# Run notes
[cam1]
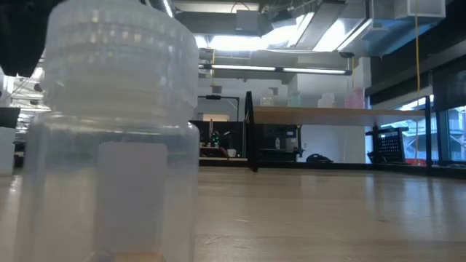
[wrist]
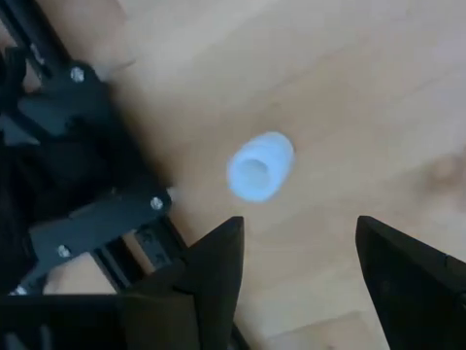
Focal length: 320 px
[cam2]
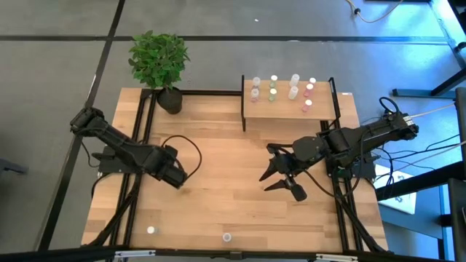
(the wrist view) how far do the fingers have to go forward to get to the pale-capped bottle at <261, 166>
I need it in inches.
I'd say 3.0 inches.
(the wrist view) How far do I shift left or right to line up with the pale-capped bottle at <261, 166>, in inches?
0.6 inches left or so.
